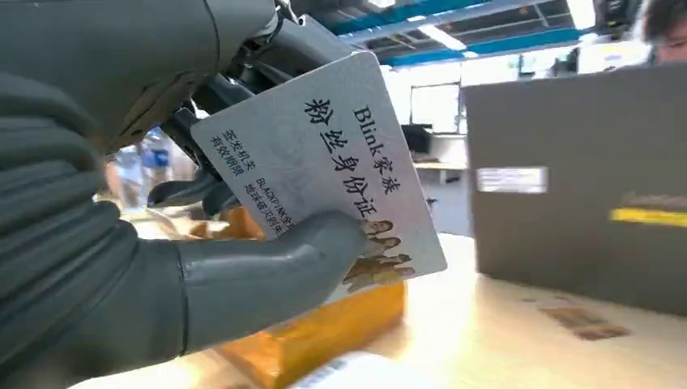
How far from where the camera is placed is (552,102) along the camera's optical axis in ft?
1.091

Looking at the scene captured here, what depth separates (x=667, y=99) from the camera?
288 mm

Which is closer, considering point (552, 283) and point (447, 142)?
point (552, 283)

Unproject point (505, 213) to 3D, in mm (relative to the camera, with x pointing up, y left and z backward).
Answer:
(-16, -182, -412)

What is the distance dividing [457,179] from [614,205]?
235.0 centimetres

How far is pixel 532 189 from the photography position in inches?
15.06

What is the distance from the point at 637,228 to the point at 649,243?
0.060 feet

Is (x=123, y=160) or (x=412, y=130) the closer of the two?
(x=123, y=160)

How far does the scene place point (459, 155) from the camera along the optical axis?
2796 mm

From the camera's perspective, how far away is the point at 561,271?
399mm

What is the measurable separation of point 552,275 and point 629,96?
0.685ft

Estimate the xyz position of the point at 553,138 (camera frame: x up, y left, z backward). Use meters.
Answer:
(0.062, -0.204, -0.348)

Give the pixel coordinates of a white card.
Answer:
[324,163]

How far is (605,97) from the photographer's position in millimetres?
309

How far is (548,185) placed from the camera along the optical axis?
1.217ft

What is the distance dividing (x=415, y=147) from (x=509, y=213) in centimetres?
256.1

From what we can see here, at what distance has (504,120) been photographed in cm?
36.5

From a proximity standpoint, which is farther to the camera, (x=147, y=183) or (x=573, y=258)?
(x=147, y=183)
